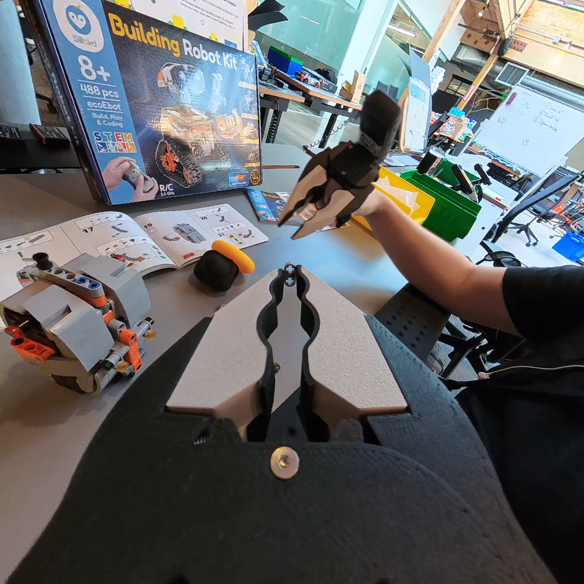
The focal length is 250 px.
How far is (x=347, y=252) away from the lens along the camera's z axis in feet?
1.759

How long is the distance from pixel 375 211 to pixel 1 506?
493 mm

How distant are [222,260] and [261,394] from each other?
27.2 centimetres

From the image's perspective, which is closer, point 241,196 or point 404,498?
point 404,498

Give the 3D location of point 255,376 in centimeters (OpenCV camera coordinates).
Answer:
(-1.1, 2.5, 7.2)

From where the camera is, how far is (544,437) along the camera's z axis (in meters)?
0.242

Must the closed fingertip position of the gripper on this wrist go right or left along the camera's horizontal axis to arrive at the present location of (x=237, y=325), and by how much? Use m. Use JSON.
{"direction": "left", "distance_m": 0.020}

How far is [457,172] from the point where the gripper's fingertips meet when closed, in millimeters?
1112

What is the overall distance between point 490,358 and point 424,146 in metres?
1.170

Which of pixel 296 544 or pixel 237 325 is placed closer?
pixel 296 544

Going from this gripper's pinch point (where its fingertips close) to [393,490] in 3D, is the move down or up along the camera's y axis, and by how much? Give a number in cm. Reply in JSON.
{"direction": "down", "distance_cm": 5.2}

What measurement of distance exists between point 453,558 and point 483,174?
1.674 meters

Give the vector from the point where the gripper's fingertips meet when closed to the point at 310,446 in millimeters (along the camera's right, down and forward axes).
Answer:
(5, 48, -99)

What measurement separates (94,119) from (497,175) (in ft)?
14.449

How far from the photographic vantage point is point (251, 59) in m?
0.450

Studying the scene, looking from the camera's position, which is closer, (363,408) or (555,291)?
(363,408)

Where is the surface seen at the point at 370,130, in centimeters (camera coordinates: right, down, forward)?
(9.5, -19.5, 29.5)

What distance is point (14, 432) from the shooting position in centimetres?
18.3

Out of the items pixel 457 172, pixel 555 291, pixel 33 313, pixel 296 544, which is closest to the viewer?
pixel 296 544

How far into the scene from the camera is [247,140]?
49.4 centimetres

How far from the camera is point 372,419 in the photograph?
0.062 m

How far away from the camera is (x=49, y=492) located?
170mm

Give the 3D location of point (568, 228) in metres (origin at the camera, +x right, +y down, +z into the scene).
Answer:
(5.616, -1.289, 4.979)

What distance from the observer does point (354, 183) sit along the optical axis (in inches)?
13.08

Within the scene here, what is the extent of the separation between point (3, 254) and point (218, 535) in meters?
0.392

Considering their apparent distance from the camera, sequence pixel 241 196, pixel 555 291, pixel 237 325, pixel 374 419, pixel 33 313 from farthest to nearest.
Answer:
pixel 241 196
pixel 555 291
pixel 33 313
pixel 237 325
pixel 374 419

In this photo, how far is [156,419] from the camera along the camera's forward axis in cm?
6.2
